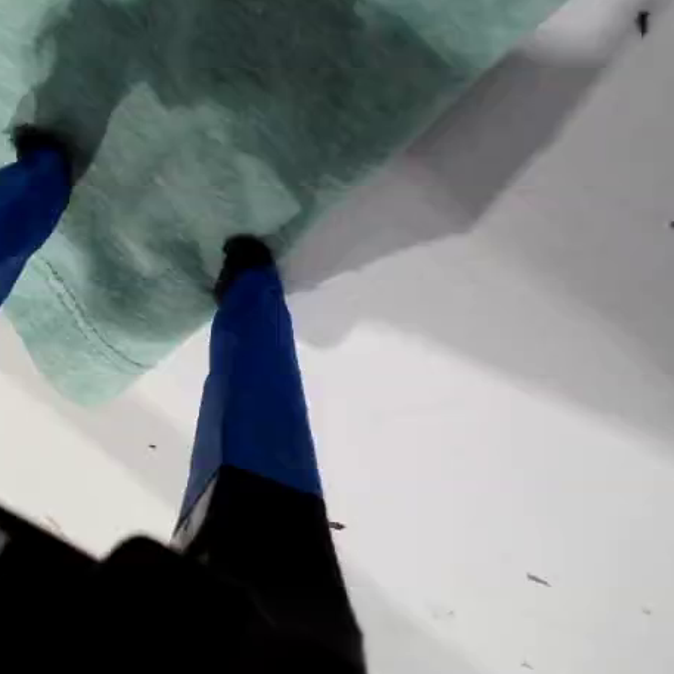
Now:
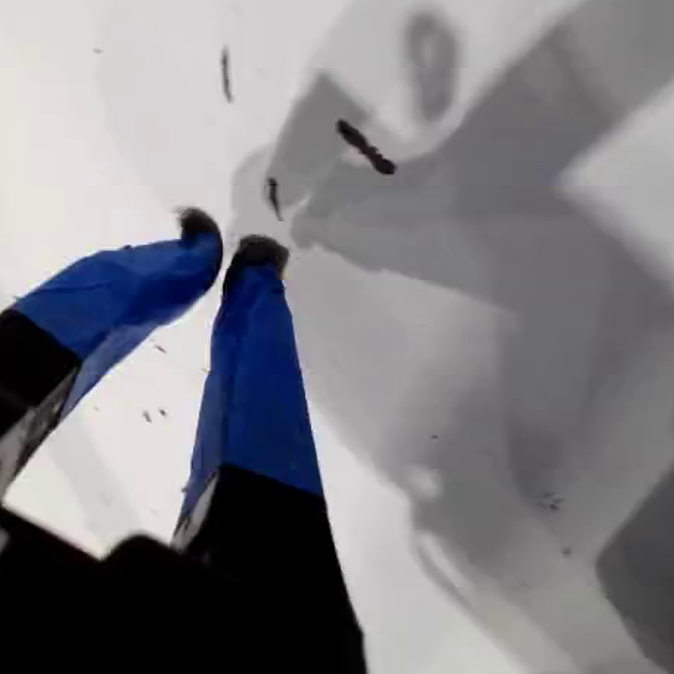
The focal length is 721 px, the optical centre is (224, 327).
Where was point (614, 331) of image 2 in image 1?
out of view
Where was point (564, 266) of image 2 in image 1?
out of view
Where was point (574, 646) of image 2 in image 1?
out of view
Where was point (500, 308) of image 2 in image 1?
out of view
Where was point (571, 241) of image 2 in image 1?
out of view
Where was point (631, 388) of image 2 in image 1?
out of view
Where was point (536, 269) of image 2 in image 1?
out of view
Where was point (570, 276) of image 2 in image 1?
out of view
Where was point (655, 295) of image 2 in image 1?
out of view
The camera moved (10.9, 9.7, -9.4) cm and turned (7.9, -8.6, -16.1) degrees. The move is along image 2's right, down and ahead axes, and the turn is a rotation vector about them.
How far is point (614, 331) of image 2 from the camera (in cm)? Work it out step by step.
Same point in image 1: out of view, so can't triangulate
Estimated depth: about 12.9 cm
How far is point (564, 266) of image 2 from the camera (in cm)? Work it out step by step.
Same point in image 1: out of view, so can't triangulate
Estimated depth: about 13.1 cm
